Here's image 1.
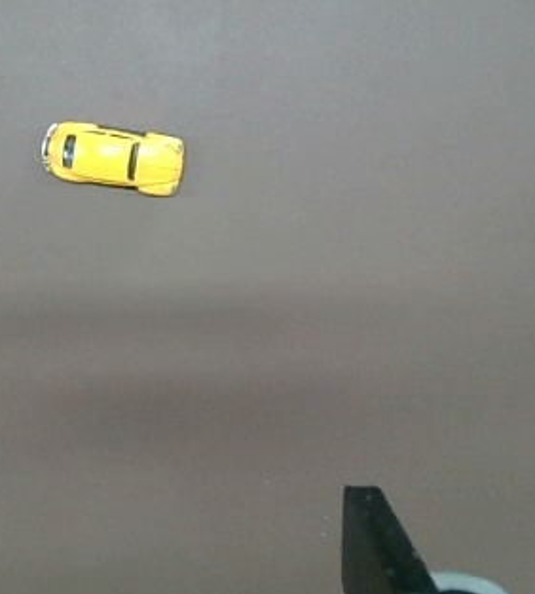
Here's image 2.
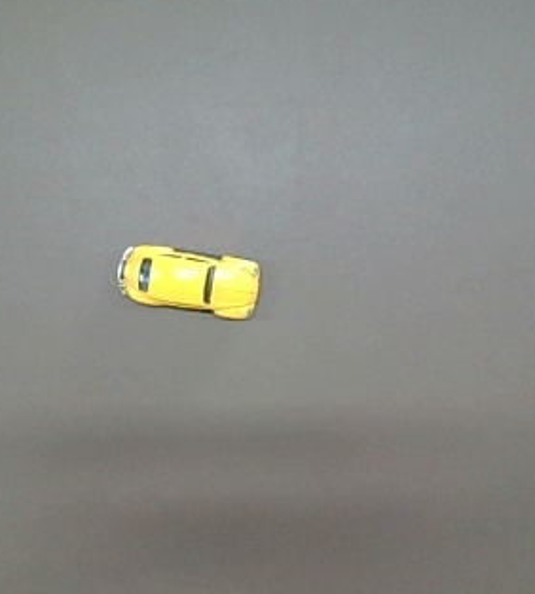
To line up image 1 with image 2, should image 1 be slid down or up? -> down
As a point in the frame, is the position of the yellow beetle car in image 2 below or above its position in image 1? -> below
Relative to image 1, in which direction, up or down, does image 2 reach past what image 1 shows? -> up
